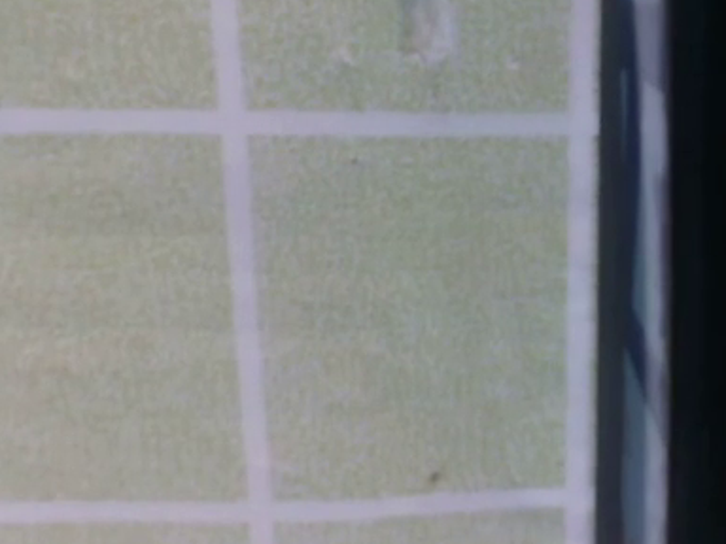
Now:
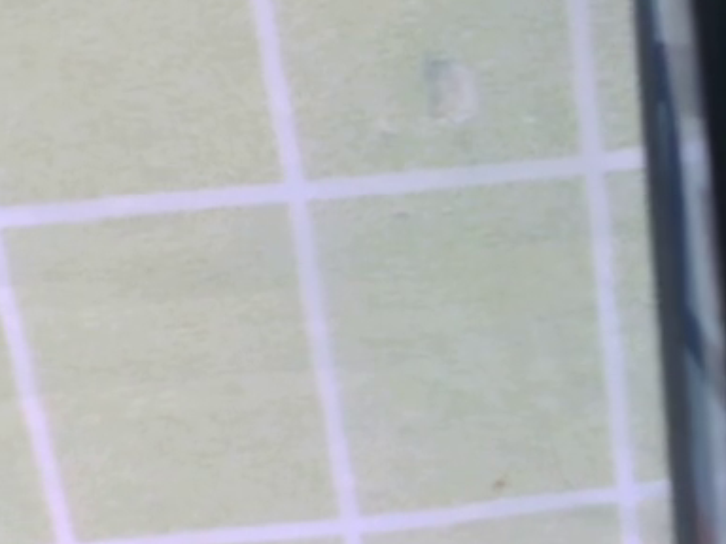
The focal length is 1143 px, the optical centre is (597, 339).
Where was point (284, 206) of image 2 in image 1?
[218, 139]
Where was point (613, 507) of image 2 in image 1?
[560, 511]
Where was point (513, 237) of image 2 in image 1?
[480, 201]
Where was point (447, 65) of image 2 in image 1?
out of view
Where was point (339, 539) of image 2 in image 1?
[246, 525]
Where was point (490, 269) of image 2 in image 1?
[451, 234]
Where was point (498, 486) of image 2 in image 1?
[435, 478]
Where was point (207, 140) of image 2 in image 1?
[134, 52]
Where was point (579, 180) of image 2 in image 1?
[562, 141]
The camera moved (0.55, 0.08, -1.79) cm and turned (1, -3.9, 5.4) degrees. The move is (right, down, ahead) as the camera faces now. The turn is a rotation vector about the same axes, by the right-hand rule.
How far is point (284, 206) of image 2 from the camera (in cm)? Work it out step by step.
In image 1: (218, 139)
Lens distortion: small
Without the rotation = (218, 139) rotated by (-1, 3.9, -5.4) degrees = (288, 195)
Parallax in y = 195 - 206 = -11 px
Pixels from centre = 195 - 339 = -144 px
Depth = (focal length × move down - pixels from centre × move ahead) / parallax = (1143 × 0.08 - (-144) × (-1.79)) / (-11) = (91.44 - 257.76) / (-11) = -166.32 / (-11) = 15.1 cm
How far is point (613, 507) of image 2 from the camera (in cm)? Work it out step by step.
In image 1: (560, 511)
Lens distortion: small
Without the rotation = (560, 511) rotated by (-1, 3.9, -5.4) degrees = (655, 531)
Parallax in x = 655 - 613 = 42 px
Pixels from centre = 655 - 597 = 58 px
Depth = (focal length × move right - pixels from centre × move ahead) / parallax = (1143 × 0.55 - 58 × (-1.79)) / 42 = (628.65 - (-103.82)) / 42 = 732.47 / 42 = 17.4 cm
